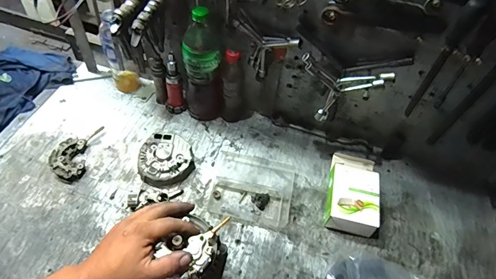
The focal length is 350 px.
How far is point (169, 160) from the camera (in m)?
0.71
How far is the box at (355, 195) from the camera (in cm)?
70.9
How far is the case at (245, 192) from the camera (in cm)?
72.1
